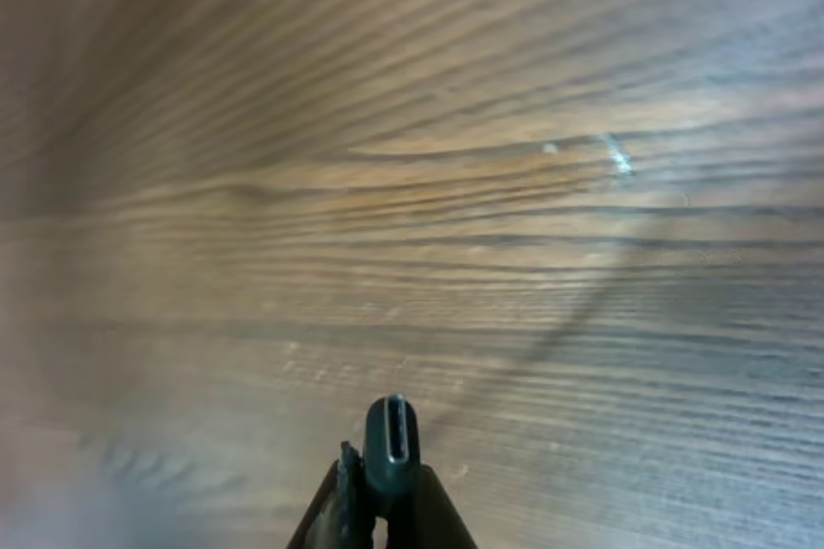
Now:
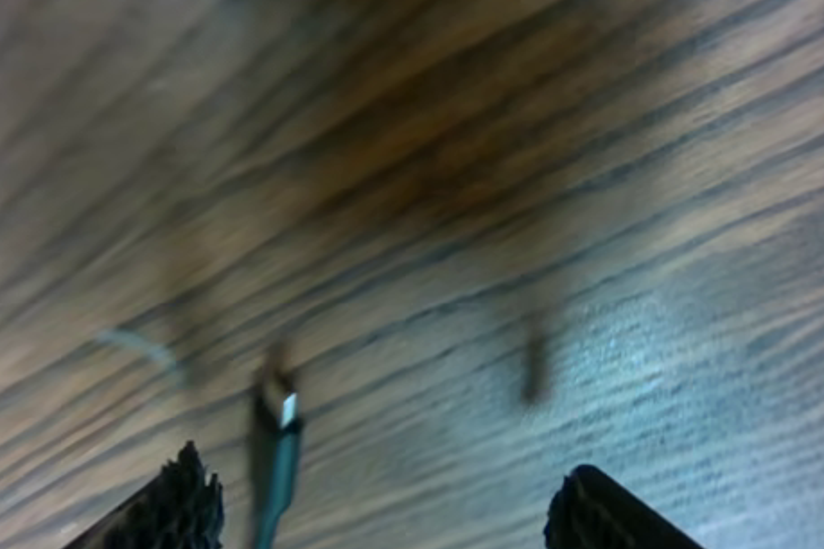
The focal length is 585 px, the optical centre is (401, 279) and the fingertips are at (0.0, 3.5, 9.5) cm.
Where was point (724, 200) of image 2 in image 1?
out of view
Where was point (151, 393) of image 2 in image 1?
[598, 184]
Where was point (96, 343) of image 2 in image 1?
[589, 138]
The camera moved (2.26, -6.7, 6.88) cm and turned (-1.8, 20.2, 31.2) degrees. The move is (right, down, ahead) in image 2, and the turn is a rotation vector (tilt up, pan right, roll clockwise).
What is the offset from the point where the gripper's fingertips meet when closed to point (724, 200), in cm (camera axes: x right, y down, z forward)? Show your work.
In image 1: out of view, so can't triangulate
Depth ≈ 9.2 cm
Right of the camera = (x - centre x) · depth / focal length = (724 - 401) · 9.2 / 585 = 5.1 cm
Down from the camera = (y - centre y) · depth / focal length = (200 - 279) · 9.2 / 585 = -1.2 cm
From the fingertips = (right, down, depth) - fingertips = (5.1, -1.2, 9.2) - (0.0, 3.5, 9.5) = (5.1, -4.7, -0.3) cm
Between the fingers? no
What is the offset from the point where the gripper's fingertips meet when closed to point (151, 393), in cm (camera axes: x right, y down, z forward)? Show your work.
In image 1: (598, 184)
Lens distortion: small
Corrected for the turn = (598, 184) rotated by (1.8, -20.2, -31.2) degrees = (316, 138)
Parallax in y = 138 - 393 = -255 px
Pixels from centre = 138 - 279 = -141 px
Depth = (focal length · move down - pixels from centre · move ahead) / parallax = (585 · (-6.7) - (-141) · 6.88) / (-255) = (-3919.5 - (-970.08)) / (-255) = -2949.42 / (-255) = 11.6 cm
Right of the camera = (x - centre x) · depth / focal length = (151 - 401) · 11.6 / 585 = -5.0 cm
Down from the camera = (y - centre y) · depth / focal length = (393 - 279) · 11.6 / 585 = 2.3 cm
From the fingertips = (right, down, depth) - fingertips = (-5.0, 2.3, 11.6) - (0.0, 3.5, 9.5) = (-5.0, -1.2, 2.1) cm
Between the fingers? no
